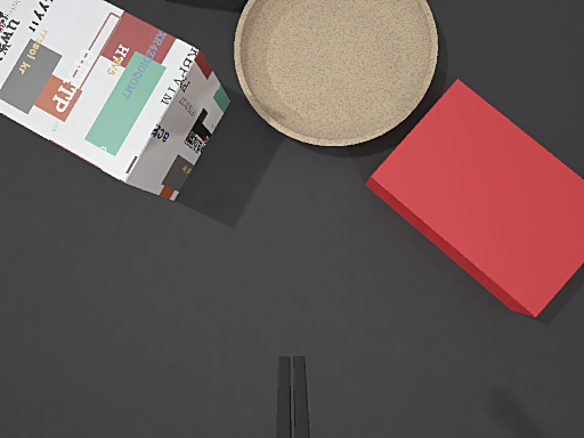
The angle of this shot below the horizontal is 84°.
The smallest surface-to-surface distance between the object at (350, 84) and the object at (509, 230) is 0.010 meters.
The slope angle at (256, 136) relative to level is 0°.
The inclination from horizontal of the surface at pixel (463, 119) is 0°.
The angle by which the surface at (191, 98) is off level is 90°.
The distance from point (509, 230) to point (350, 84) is 0.166 meters.
